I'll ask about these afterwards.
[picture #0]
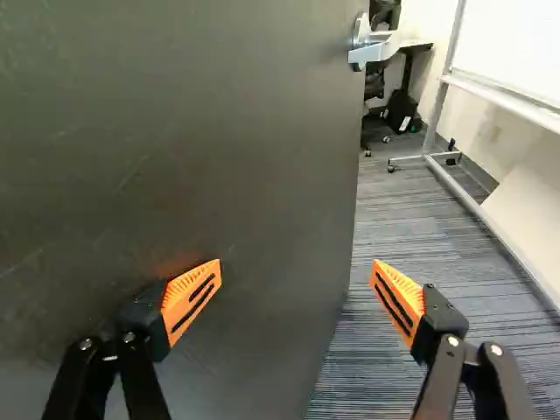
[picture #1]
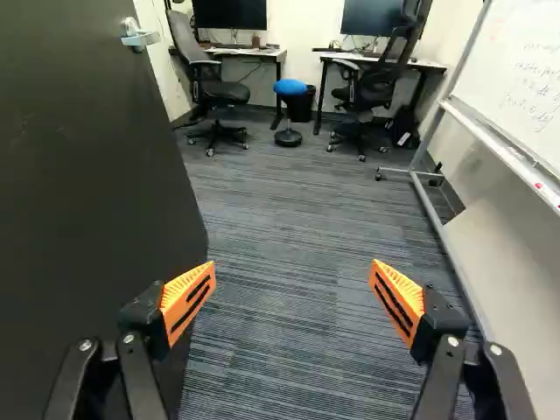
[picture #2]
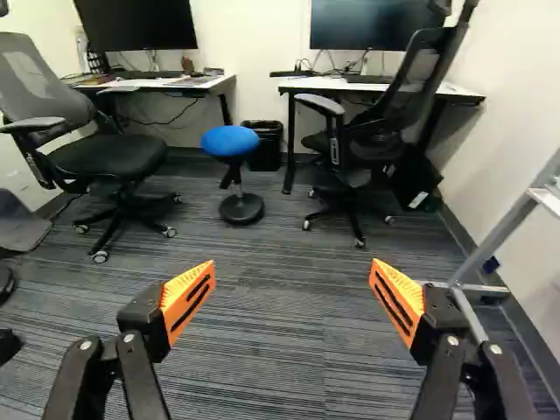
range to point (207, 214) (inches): 60.1
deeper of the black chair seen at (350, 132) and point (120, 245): point (120, 245)
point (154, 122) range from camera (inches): 80.7
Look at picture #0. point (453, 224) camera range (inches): 49.7
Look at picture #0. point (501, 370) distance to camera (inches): 3.4
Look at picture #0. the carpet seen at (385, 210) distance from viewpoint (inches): 56.7
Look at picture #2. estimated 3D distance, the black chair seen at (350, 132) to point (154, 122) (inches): 80.2
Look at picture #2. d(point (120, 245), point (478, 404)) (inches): 65.0
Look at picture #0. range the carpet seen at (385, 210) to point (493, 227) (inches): 22.0
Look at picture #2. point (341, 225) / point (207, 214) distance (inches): 38.2
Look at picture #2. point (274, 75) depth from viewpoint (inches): 59.3
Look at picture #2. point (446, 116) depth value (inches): 60.9
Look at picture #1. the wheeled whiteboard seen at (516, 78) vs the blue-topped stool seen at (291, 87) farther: blue-topped stool
